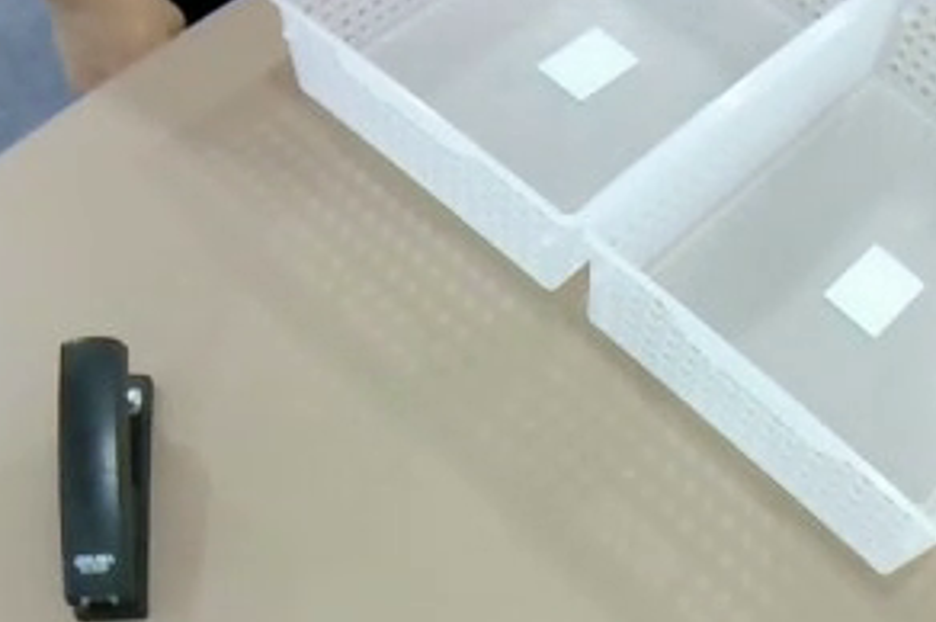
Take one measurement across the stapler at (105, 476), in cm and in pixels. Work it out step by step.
Real span: about 12.1 cm
Endpoints: (105, 338), (105, 620)
Span in the image = 620 - 338 = 282 px
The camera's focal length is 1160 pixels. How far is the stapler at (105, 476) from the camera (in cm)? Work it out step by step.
Depth = focal length * real span / span in the image = 1160 * 12.1 / 282 = 49.8 cm
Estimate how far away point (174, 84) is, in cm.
62.0
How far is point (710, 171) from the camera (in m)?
0.569
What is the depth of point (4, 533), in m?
0.508
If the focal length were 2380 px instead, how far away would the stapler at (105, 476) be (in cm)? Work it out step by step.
Depth = focal length * real span / span in the image = 2380 * 12.1 / 282 = 102.1 cm
